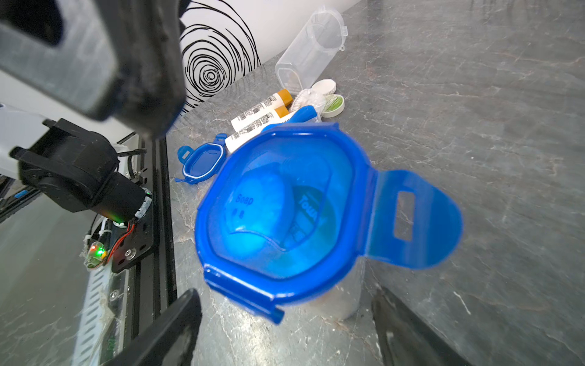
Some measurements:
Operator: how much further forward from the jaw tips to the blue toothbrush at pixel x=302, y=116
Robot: Approx. 26.4 centimetres.
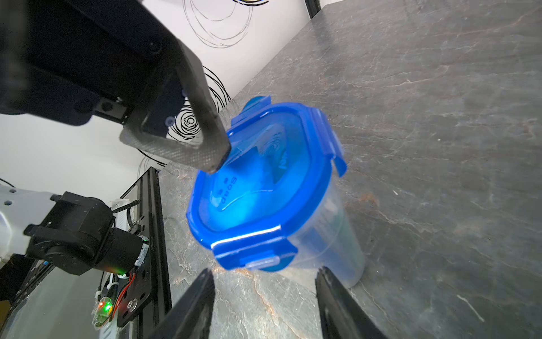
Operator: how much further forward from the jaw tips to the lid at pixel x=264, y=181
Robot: Approx. 1.3 centimetres.
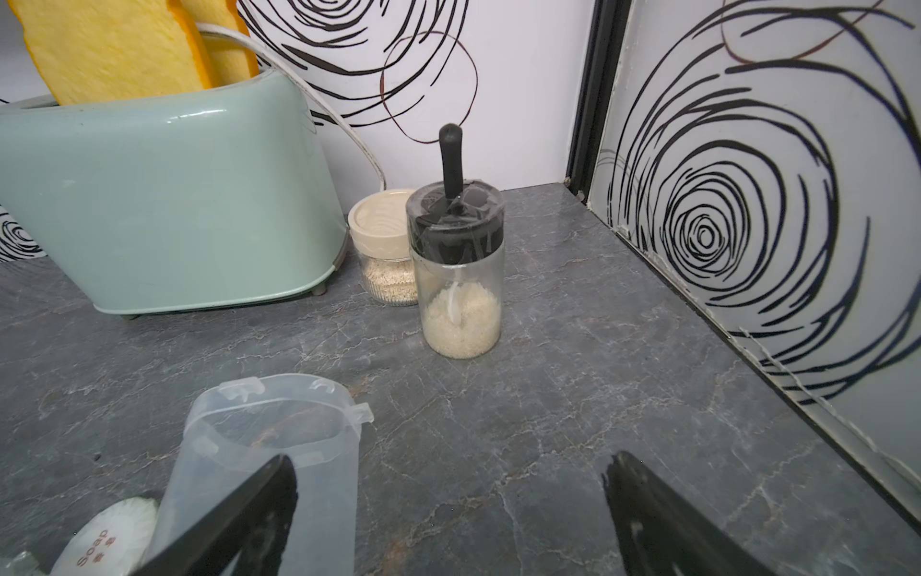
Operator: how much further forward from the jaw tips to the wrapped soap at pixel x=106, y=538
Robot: Approx. 3.0 centimetres.
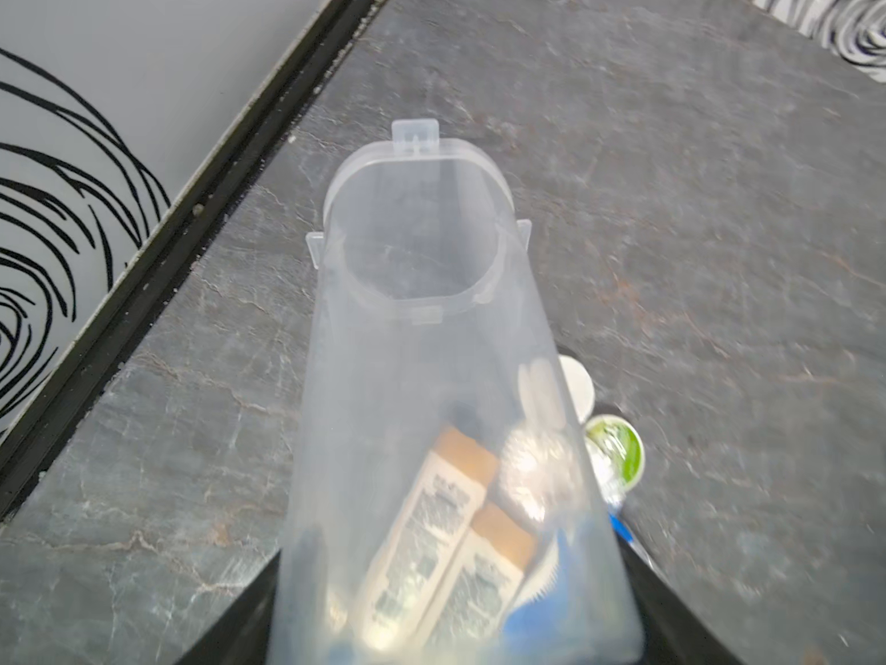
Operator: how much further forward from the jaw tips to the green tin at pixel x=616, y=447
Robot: Approx. 12.7 centimetres.
